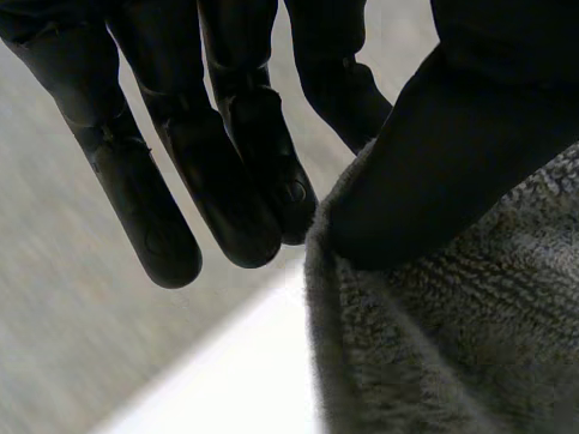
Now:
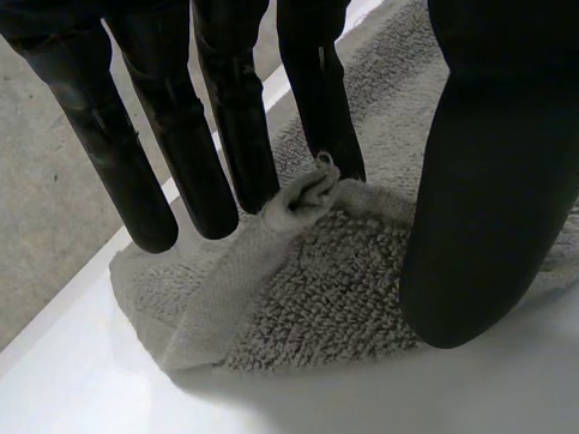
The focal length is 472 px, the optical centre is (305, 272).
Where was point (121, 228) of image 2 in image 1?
[232, 320]
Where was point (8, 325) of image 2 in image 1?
[113, 403]
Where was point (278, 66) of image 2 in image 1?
hidden
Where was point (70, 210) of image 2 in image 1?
[187, 298]
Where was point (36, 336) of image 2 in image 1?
[144, 433]
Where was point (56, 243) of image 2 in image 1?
[170, 329]
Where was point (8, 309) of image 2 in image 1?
[116, 388]
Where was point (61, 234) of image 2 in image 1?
[176, 320]
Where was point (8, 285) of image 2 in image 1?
[120, 365]
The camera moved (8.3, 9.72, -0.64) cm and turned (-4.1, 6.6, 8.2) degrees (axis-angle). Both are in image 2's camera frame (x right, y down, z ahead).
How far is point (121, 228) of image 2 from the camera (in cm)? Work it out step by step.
Match in image 1: (232, 320)
Lens distortion: small
Corrected for the turn = (232, 320) rotated by (4.1, -6.6, -8.2) degrees = (181, 301)
Shift in y = 301 − 228 = 73 px
Pixels from centre = 301 − 272 = 29 px
Depth = (focal length × move down − pixels from centre × move ahead) ÷ shift = (472 × 9.72 − 29 × (-0.64)) ÷ 73 = (4587.84 − (-18.56)) ÷ 73 = 4606.4 ÷ 73 = 63.1 cm
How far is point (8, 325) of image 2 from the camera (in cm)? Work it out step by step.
Match in image 1: (113, 403)
Lens distortion: small
Corrected for the turn = (113, 403) rotated by (4.1, -6.6, -8.2) degrees = (70, 404)
Shift in y = 404 − 325 = 79 px
Pixels from centre = 404 − 272 = 132 px
Depth = (focal length × move down − pixels from centre × move ahead) ÷ shift = (472 × 9.72 − 132 × (-0.64)) ÷ 79 = (4587.84 − (-84.48)) ÷ 79 = 4672.32 ÷ 79 = 59.1 cm
